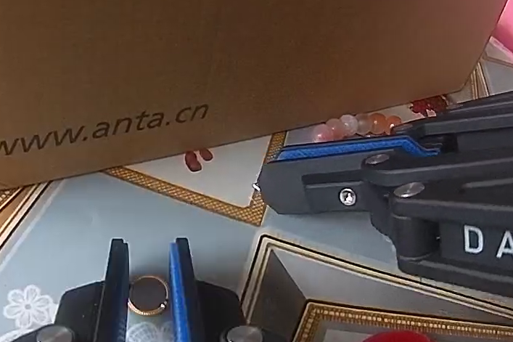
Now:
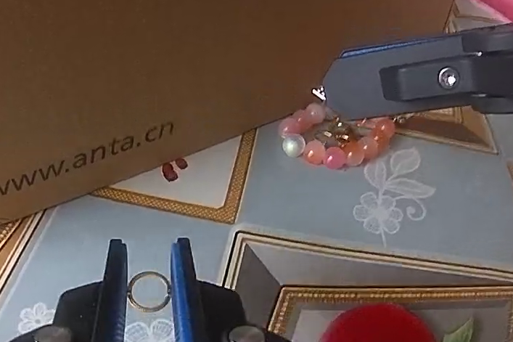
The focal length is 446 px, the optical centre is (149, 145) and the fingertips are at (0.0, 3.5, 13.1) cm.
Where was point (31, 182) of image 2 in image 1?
[42, 146]
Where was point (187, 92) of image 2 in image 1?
[231, 74]
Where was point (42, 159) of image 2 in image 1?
[59, 121]
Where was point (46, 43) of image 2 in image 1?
out of view
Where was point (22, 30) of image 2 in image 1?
out of view
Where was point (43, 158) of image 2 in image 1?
[61, 120]
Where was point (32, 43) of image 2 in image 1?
out of view
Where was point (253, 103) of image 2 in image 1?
[289, 103]
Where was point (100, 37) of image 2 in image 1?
out of view
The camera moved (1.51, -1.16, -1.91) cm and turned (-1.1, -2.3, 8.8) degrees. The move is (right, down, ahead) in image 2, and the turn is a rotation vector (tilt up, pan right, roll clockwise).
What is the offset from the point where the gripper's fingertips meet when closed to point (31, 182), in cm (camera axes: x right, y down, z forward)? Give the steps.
In image 1: (42, 146)
Lens distortion: small
Corrected for the turn = (42, 146) rotated by (1.1, 2.3, -8.8) degrees = (61, 152)
Shift in x = 61 − 31 = 30 px
Pixels from centre = 61 − 149 = -88 px
Depth = (focal length × move right − pixels from centre × move ahead) ÷ shift = (446 × 1.51 − (-88) × (-1.91)) ÷ 30 = (673.46 − 168.08) ÷ 30 = 505.38 ÷ 30 = 16.8 cm
Right of the camera ≈ -4.6 cm
Down from the camera ≈ 1.4 cm
Offset = (right, down, depth) − fingertips = (-4.6, 1.4, 16.8) − (0.0, 3.5, 13.1) = (-4.6, -2.1, 3.7) cm
Between the fingers? no
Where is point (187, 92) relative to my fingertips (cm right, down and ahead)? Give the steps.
In image 1: (231, 74)
Lens distortion: small
Corrected for the turn = (231, 74) rotated by (1.1, 2.3, -8.8) degrees = (237, 51)
Shift in x = 237 − 187 = 50 px
Pixels from centre = 237 − 149 = 88 px
Depth = (focal length × move right − pixels from centre × move ahead) ÷ shift = (446 × 1.51 − 88 × (-1.91)) ÷ 50 = (673.46 − (-168.08)) ÷ 50 = 841.54 ÷ 50 = 16.8 cm
Right of the camera = (x − centre x) × depth ÷ focal length = (187 − 149) × 16.8 ÷ 446 = 1.4 cm
Down from the camera = (y − centre y) × depth ÷ focal length = (92 − 145) × 16.8 ÷ 446 = -2.0 cm
Offset = (right, down, depth) − fingertips = (1.4, -2.0, 16.8) − (0.0, 3.5, 13.1) = (1.4, -5.5, 3.7) cm
Between the fingers? no
